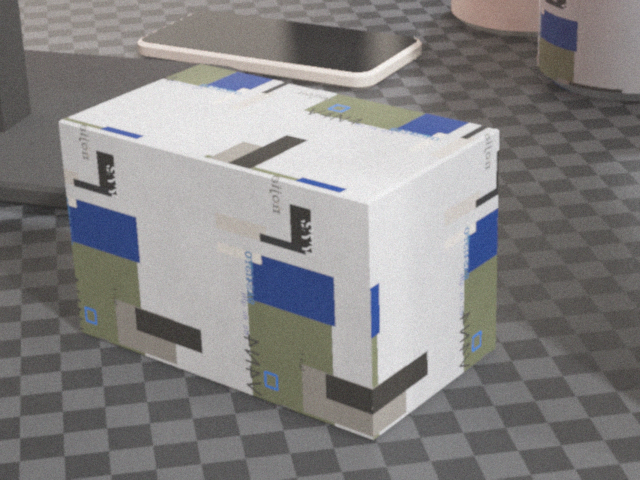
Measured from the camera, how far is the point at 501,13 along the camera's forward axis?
839mm

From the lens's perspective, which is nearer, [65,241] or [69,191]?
[69,191]

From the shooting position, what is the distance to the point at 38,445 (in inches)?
18.82

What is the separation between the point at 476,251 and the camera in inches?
19.59

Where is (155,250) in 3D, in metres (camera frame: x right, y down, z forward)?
(-0.053, 0.003, 0.505)

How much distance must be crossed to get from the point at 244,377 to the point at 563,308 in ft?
0.403

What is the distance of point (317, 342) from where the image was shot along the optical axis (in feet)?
1.553

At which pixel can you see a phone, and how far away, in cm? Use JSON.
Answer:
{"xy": [283, 48], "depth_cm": 81.0}

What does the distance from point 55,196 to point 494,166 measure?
0.726 ft

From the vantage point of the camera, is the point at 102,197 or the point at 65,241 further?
the point at 65,241

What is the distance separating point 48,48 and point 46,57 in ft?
0.162

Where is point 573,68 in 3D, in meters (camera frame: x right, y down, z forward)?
(0.121, -0.082, 0.744)

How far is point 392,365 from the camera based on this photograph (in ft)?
1.549

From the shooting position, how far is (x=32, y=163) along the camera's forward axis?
667 millimetres

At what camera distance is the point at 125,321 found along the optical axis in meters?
0.527

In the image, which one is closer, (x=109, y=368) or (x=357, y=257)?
(x=357, y=257)

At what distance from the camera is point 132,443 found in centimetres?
47.7

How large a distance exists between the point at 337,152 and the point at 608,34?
29.1cm
